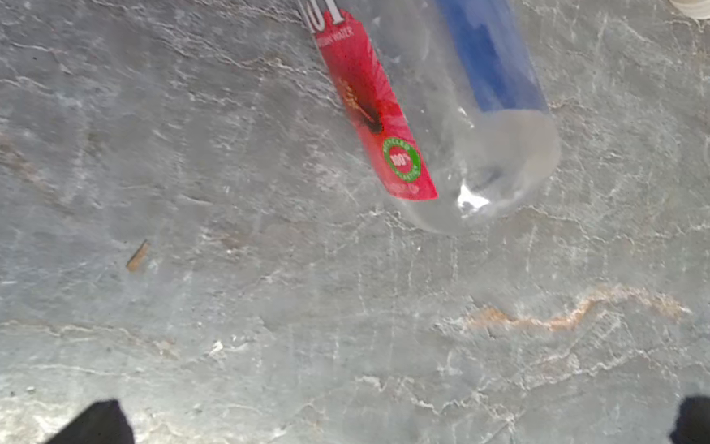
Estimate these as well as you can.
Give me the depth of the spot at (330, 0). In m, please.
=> Around 0.166 meters
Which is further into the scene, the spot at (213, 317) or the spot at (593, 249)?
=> The spot at (593, 249)
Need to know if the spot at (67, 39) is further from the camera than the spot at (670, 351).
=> No
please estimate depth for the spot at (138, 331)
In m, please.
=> Around 0.211 meters
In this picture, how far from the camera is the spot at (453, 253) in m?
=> Around 0.263 meters
